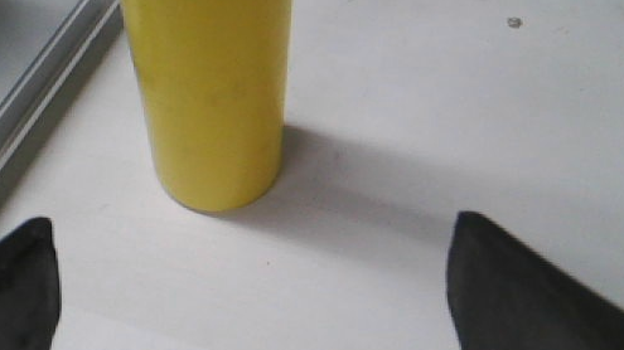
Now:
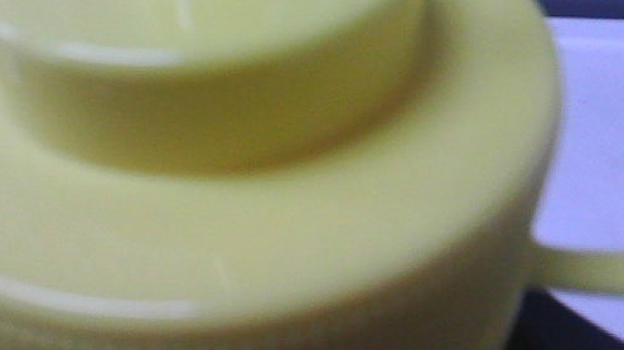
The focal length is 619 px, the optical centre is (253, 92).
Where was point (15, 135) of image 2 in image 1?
out of view
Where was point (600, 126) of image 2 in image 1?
out of view
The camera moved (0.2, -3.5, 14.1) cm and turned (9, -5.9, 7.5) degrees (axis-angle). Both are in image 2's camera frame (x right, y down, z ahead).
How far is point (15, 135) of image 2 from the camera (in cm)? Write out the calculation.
In image 1: out of view, so can't triangulate
Depth by eye ~ 5.3 cm
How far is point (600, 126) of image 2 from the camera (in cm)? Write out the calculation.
In image 1: out of view, so can't triangulate
Depth by eye ~ 25.7 cm
